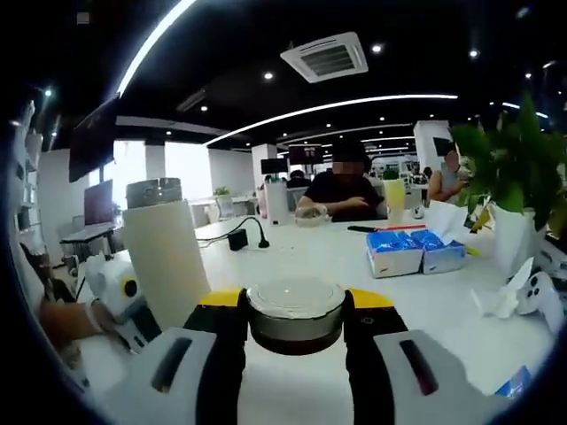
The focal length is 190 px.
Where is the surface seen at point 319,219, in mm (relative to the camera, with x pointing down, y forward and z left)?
(57, 805, -111)

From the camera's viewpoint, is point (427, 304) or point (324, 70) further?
point (324, 70)

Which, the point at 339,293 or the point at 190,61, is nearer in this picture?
the point at 339,293

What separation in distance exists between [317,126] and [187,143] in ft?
13.409

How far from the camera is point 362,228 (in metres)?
0.629

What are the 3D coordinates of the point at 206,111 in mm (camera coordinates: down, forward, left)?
(-2263, 3689, 2071)

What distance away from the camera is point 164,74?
1902 millimetres

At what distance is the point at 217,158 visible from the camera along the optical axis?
5.606 meters

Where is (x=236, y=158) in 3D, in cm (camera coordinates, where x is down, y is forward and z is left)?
(-165.5, 620.6, 202.4)

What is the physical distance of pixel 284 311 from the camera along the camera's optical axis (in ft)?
0.262

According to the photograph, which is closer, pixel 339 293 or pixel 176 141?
pixel 339 293

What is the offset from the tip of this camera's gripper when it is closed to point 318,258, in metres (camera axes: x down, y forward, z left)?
(0.079, 0.338, -0.052)

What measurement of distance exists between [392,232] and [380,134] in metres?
5.997

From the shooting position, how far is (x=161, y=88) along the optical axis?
2.230 m

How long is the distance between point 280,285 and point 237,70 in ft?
11.191

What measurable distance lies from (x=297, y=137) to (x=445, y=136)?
464.1 centimetres

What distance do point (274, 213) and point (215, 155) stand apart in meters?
5.515

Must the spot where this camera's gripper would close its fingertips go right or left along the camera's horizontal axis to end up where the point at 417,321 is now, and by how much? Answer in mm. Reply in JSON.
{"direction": "right", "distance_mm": 155}

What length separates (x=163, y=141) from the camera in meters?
3.969

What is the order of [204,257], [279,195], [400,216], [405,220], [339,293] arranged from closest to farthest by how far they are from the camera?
[339,293] → [204,257] → [400,216] → [405,220] → [279,195]

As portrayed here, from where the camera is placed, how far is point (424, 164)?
164.58 inches

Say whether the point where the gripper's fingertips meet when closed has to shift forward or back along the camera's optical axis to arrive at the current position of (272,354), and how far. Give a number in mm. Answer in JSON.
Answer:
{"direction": "forward", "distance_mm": 41}

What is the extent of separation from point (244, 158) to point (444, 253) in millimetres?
6868

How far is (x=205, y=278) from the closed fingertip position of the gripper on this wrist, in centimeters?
8.7

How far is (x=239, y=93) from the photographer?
3.223 metres

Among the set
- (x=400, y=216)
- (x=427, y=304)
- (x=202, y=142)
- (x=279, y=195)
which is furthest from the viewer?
(x=202, y=142)

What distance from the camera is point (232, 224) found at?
1.054 m
